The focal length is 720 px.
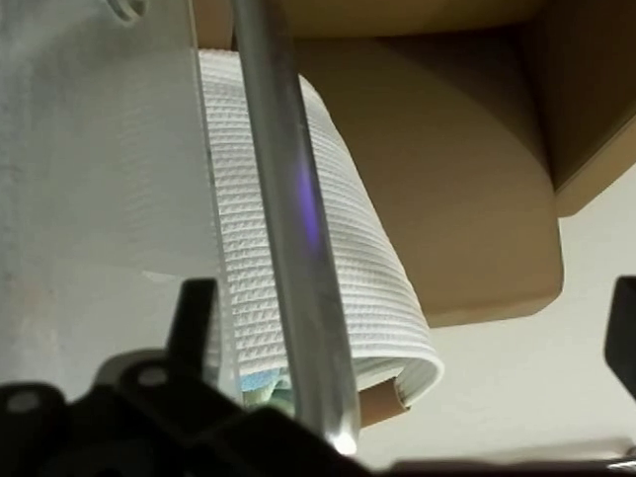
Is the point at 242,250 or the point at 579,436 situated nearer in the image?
the point at 242,250

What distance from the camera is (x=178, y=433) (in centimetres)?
9.9

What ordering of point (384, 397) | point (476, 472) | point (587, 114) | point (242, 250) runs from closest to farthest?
1. point (476, 472)
2. point (242, 250)
3. point (384, 397)
4. point (587, 114)

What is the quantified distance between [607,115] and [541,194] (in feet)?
0.541

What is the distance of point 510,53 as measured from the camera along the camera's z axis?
1189 mm

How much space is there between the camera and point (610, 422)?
3.819ft

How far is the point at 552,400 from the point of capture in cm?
116.3

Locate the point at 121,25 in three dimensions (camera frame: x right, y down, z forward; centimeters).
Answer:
(-7.2, -7.9, 26.3)

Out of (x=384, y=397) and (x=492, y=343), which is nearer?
(x=384, y=397)

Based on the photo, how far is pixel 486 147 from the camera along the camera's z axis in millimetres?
1124

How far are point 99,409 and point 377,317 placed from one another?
0.514 metres

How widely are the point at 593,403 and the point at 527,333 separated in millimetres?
145

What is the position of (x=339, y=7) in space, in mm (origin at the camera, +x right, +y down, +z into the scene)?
(29, -334, 1048)

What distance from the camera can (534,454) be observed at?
1124mm

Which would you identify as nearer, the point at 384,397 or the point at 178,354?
the point at 178,354

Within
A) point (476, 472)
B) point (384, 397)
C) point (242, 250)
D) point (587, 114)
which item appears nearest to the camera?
point (476, 472)

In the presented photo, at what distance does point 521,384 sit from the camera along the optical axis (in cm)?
116.5

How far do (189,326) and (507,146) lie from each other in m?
1.060

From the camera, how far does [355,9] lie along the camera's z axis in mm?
1058

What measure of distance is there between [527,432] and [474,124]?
1.580 feet

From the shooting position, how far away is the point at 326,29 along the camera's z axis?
1.094 m

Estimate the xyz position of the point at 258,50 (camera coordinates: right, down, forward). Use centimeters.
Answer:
(-2.0, -6.2, 23.9)

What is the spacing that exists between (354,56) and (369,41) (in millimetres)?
43
